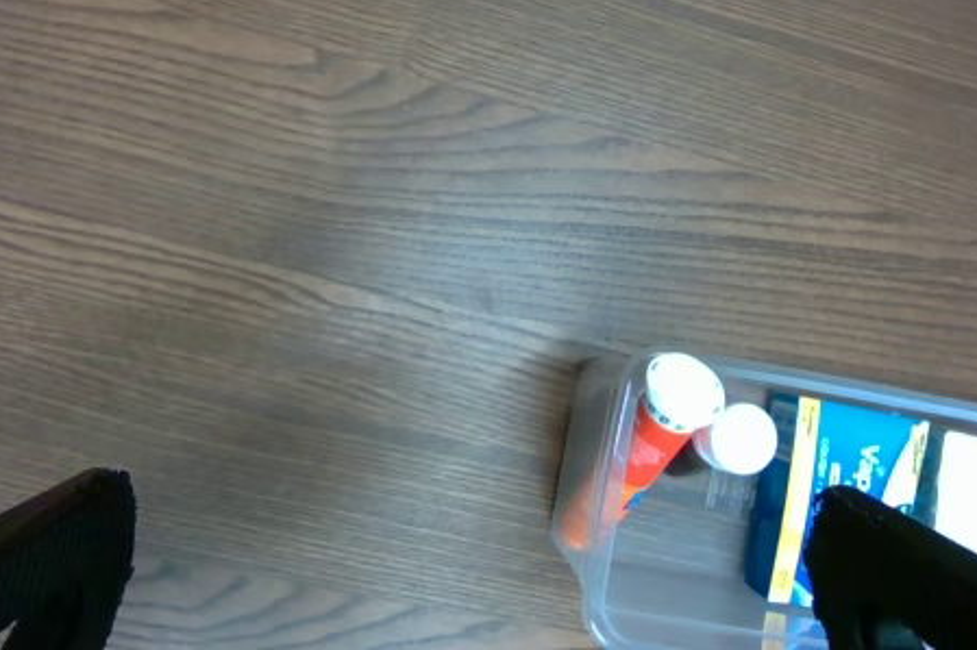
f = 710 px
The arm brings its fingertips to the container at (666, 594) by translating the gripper 0.114 metres to the right, 0.278 metres down and 0.207 metres forward.
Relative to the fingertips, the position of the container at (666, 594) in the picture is lower.
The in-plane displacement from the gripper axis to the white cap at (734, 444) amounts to 0.111 metres to the right and 0.126 metres down.
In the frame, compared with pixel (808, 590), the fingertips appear higher.
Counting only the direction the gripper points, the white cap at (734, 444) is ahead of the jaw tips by 0.160 metres.
